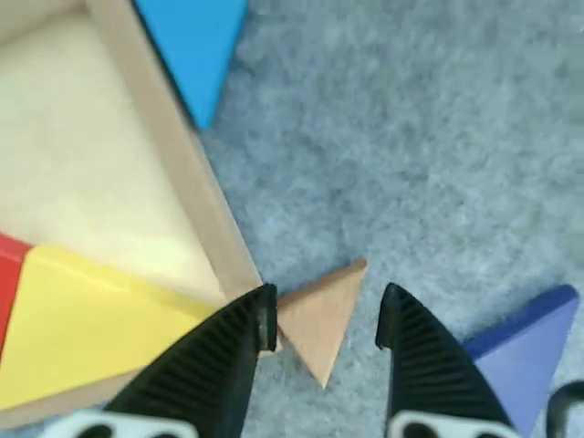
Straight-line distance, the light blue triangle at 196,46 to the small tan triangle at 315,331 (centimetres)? The distance is about 9.0 centimetres.
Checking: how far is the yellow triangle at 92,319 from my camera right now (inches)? Estimated at 5.2 inches.
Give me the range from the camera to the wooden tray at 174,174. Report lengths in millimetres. Maybe 122 millimetres.
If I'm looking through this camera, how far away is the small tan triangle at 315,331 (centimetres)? 13.3 centimetres, roughly.
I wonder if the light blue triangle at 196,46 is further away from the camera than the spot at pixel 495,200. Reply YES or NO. NO.
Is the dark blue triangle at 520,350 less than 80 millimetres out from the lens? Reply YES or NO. NO.
